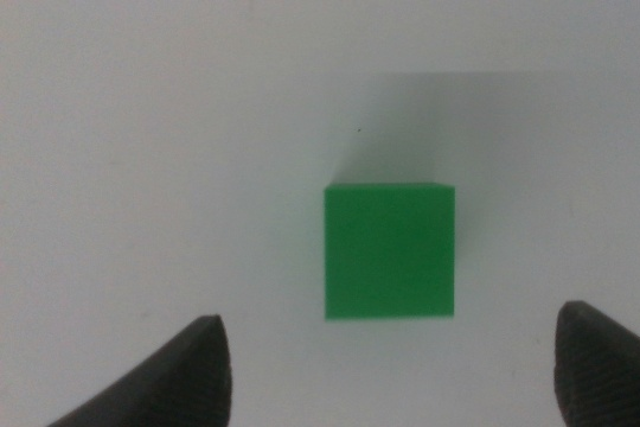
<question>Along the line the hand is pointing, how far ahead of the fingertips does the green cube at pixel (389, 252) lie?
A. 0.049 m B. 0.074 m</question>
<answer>B</answer>
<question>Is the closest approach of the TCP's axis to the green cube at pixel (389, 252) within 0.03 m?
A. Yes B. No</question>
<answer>A</answer>
